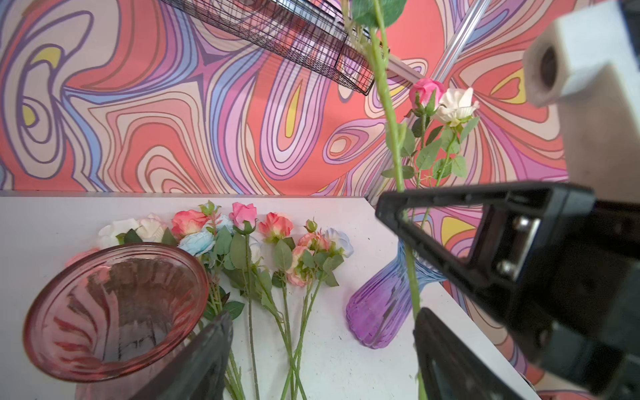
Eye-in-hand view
Input: Someone ordered these by distance from the lens, farthest first: the pink vase at pixel (114, 304), then the blue-purple vase at pixel (381, 311). Is that wrong or correct?
Output: wrong
Input: Which way, leftward or rightward in the camera's view, must the blue-purple vase at pixel (381, 311) be slid to knock into the pink vase at pixel (114, 304)?
Output: leftward
Input: To slide the pink vase at pixel (114, 304) toward the centre of the photo, which side of it should you push on, right or left?
Output: left
